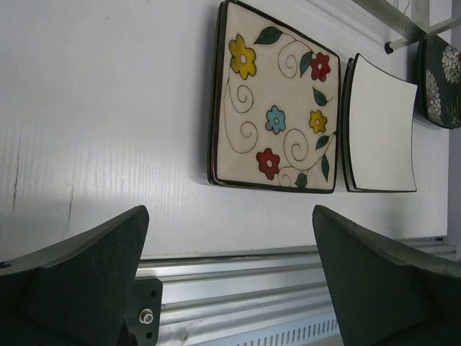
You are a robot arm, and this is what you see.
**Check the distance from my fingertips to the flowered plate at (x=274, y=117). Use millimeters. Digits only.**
235

